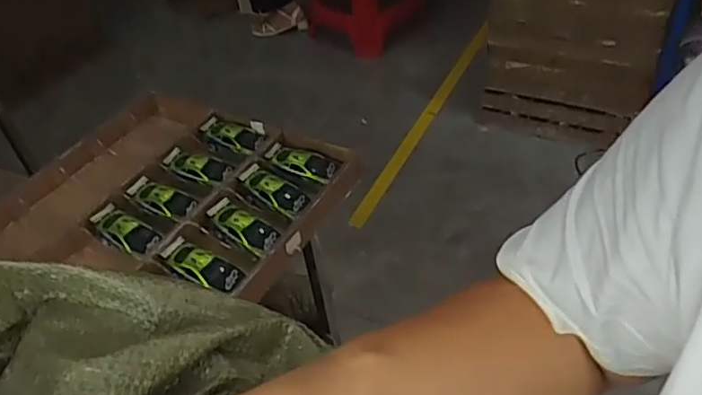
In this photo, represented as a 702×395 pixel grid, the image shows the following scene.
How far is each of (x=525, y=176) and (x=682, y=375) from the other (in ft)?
5.05

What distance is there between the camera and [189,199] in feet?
2.92

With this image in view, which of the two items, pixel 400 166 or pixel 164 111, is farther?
pixel 400 166

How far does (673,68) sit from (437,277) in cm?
76.1

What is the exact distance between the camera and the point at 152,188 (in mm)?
891

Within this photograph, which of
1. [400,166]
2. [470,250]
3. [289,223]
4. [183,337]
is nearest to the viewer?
[183,337]

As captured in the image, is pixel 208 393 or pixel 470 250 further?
pixel 470 250

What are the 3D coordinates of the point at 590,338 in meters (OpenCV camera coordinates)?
(0.125, 0.074, 0.310)

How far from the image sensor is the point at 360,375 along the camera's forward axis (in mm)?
276

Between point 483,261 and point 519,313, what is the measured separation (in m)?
1.19

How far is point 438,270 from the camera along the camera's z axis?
59.29 inches

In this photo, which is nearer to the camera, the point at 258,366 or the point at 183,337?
the point at 183,337

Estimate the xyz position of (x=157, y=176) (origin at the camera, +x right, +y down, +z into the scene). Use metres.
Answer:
(-0.295, -0.032, 0.906)

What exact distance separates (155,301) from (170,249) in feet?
1.59

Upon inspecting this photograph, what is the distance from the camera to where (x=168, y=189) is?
0.88 metres

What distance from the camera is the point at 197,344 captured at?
32.3 centimetres

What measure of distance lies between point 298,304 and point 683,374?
0.93 meters

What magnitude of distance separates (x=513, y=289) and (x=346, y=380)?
13.3cm

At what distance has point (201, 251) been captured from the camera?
2.622ft

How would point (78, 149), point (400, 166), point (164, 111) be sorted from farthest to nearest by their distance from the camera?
point (400, 166)
point (164, 111)
point (78, 149)

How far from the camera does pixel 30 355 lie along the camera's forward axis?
0.30 metres

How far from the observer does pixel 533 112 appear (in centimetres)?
169.7

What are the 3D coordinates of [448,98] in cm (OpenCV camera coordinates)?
(29.6, -30.1, 180.2)
